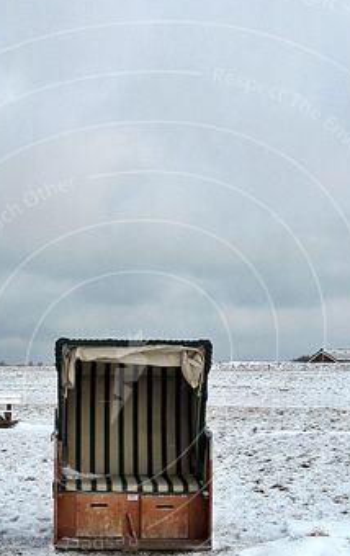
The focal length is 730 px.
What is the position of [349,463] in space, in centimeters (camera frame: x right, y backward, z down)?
(359, -1487, 384)

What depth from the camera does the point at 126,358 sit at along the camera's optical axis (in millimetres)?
9080

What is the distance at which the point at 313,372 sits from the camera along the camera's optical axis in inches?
2303

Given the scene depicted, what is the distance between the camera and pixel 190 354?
361 inches

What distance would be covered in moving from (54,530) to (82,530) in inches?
13.2

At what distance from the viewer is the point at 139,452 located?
390 inches

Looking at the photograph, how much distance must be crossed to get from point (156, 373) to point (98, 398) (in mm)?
883

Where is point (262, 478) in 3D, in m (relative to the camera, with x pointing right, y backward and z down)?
(1.65, -13.37, 3.75)

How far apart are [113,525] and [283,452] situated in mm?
8883

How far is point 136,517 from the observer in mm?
8426

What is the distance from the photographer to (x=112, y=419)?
33.1 feet

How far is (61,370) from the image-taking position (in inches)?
349

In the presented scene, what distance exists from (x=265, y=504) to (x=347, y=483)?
7.55 feet

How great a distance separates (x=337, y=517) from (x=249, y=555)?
2.44 m

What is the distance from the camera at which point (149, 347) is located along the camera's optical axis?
29.8 feet

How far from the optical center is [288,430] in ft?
68.4

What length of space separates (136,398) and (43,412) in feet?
60.1

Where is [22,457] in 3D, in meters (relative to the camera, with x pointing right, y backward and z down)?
(-3.43, -15.85, 4.01)
